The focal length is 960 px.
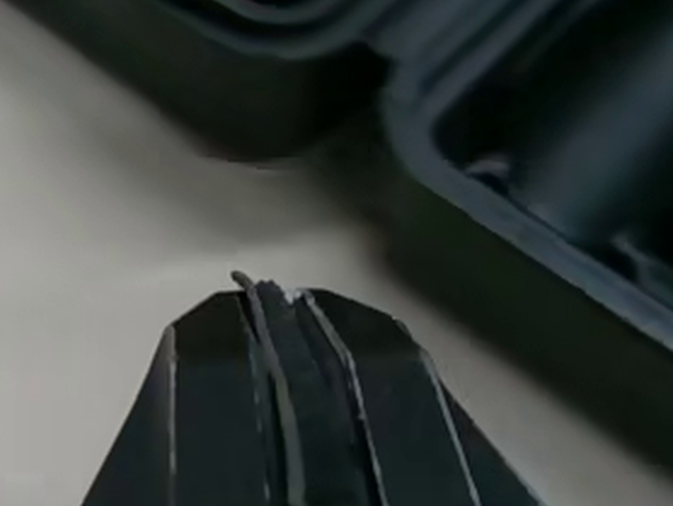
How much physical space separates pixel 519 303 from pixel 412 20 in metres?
0.046

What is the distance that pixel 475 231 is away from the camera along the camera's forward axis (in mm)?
128

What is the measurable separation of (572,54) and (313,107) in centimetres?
4.2

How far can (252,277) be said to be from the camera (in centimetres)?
13.7

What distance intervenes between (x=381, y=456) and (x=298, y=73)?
86 millimetres

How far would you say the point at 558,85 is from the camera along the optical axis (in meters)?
0.149

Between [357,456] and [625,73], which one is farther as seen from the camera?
[625,73]

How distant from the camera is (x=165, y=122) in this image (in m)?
0.155

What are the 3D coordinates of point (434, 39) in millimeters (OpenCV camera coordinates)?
(14, -31, 142)

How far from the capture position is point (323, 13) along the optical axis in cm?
14.1

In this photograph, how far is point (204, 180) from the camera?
14.8 centimetres

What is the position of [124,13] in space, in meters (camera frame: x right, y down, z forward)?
(-0.034, -0.039, 0.152)

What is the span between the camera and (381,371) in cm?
7.3

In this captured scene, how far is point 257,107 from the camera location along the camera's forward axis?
14.7 centimetres

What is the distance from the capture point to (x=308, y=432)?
0.217 ft

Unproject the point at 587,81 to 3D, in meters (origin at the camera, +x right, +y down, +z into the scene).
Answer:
(0.038, -0.026, 0.149)

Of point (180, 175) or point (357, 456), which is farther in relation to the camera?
point (180, 175)

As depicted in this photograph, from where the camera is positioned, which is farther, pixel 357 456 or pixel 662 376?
pixel 662 376

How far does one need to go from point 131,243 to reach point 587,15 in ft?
0.262

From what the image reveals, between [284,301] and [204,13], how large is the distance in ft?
0.253
